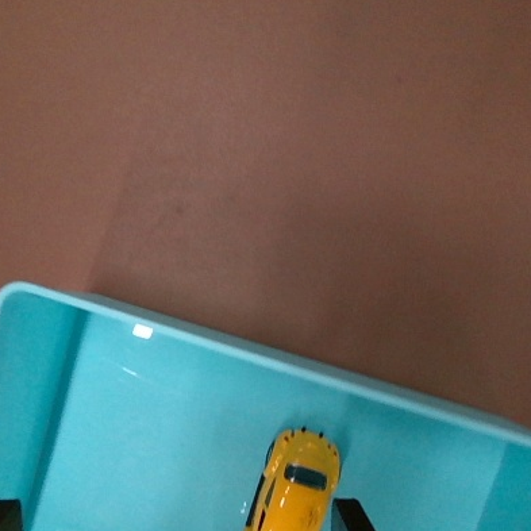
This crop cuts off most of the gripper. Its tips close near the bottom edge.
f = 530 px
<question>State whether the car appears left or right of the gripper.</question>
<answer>right</answer>
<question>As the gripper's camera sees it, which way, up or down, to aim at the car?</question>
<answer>down</answer>
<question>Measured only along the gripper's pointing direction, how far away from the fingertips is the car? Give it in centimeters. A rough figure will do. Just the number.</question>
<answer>12</answer>
